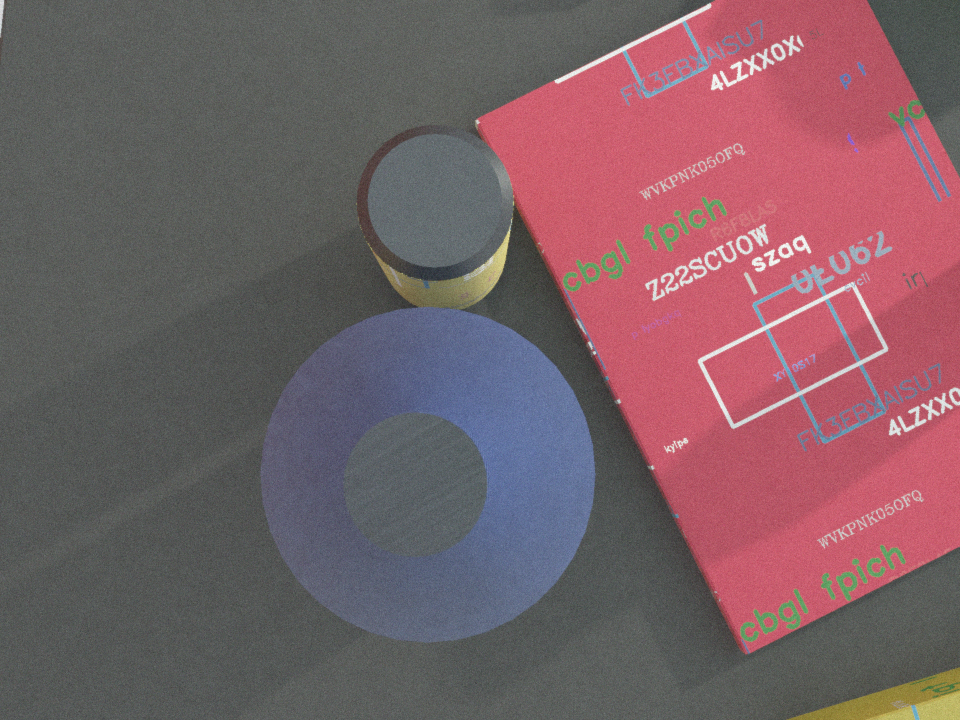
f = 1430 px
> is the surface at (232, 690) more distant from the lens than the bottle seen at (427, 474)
Yes
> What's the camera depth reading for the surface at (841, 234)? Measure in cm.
60.0 centimetres
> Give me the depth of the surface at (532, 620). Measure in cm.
60.5 centimetres
